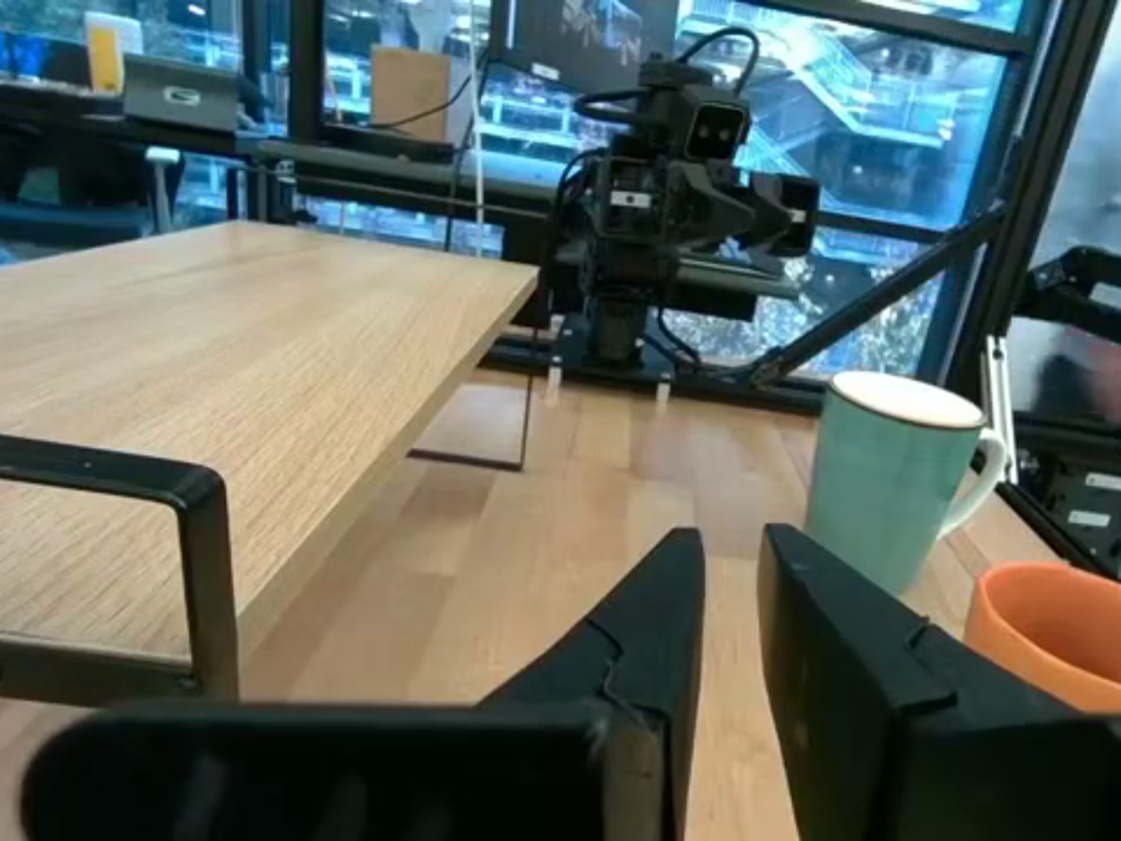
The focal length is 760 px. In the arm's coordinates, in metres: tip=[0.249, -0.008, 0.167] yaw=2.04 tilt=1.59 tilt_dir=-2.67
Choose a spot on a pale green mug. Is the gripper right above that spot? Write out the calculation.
Pale green mug: pixel (902, 435)
Going straight down, the gripper lands at: (685, 764)
Error right in the picture ≈ 0.129 m
Error up in the picture ≈ 0.286 m
Picture right, in the arm's axes = (cos(yaw), sin(yaw)) = (cos(2.04), sin(2.04)) = (-0.452, 0.892)
Picture up, in the arm's axes = (-sin(yaw), cos(yaw)) = (-0.892, -0.452)
Move = error right × picture right + error up × picture up = 0.129 × (-0.452, 0.892) + 0.286 × (-0.892, -0.452) = (-0.313, -0.014) m
Target = tip + move = (0.249, -0.008) + (-0.313, -0.014) = (-0.064, -0.022) m
Length of the move = √((-0.313)² + (-0.014)²) = 0.313 m
Lined up (within 0.02 m)? 0.313 ≥ 0.02, so no
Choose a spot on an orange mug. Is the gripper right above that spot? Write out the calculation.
Orange mug: pixel (1073, 631)
Going straight down, the gripper lands at: (685, 764)
Error right in the picture ≈ 0.178 m
Error up in the picture ≈ 0.171 m
Picture right, in the arm's axes = (cos(yaw), sin(yaw)) = (cos(2.04), sin(2.04)) = (-0.452, 0.892)
Picture up, in the arm's axes = (-sin(yaw), cos(yaw)) = (-0.892, -0.452)
Move = error right × picture right + error up × picture up = 0.178 × (-0.452, 0.892) + 0.171 × (-0.892, -0.452) = (-0.233, 0.081) m
Target = tip + move = (0.249, -0.008) + (-0.233, 0.081) = (0.016, 0.073) m
Length of the move = √((-0.233)² + 0.081²) = 0.247 m
Lined up (within 0.02 m)? 0.247 ≥ 0.02, so no
